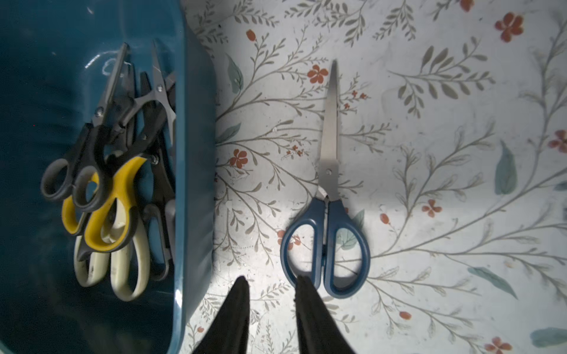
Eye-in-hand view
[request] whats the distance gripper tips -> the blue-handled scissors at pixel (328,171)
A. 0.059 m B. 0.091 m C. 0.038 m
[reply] B
